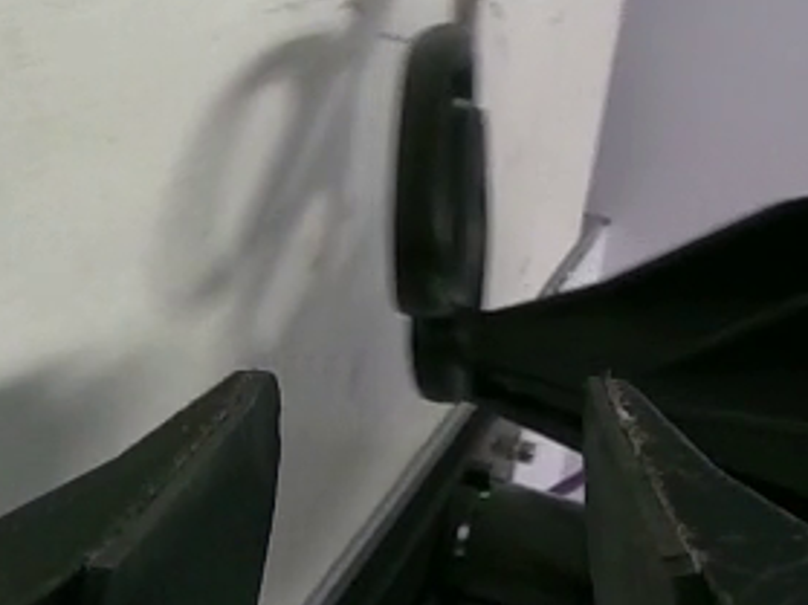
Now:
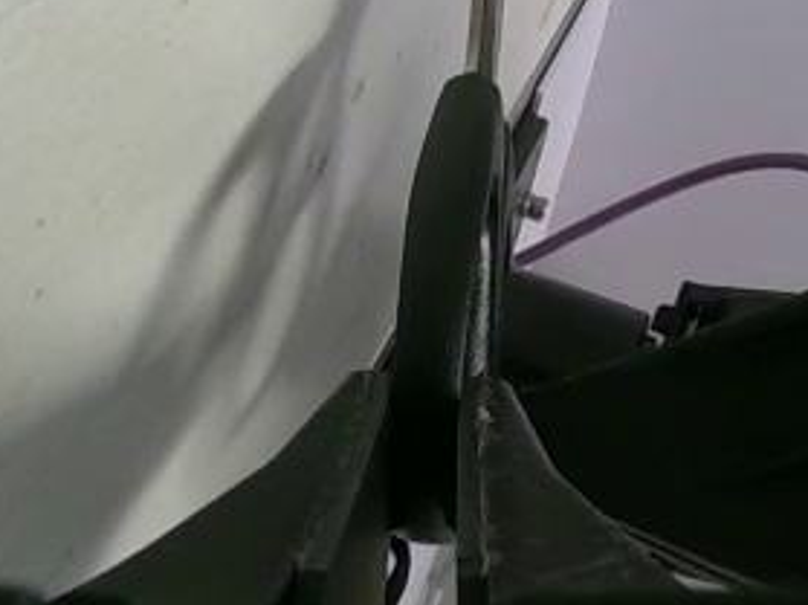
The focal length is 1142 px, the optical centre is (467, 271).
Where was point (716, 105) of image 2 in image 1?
hidden
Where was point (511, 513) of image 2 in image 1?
on the gripper
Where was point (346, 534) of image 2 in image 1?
on the gripper
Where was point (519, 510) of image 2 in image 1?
on the gripper
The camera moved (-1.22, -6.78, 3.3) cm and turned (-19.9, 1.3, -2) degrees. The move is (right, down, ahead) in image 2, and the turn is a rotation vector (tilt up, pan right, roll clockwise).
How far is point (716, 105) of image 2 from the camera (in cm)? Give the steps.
Same point in image 1: hidden, so can't triangulate
Estimated depth ≈ 62.9 cm
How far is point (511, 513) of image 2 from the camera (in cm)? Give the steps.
Same point in image 1: it moves with the camera, so can't triangulate
Estimated depth ≈ 9.5 cm
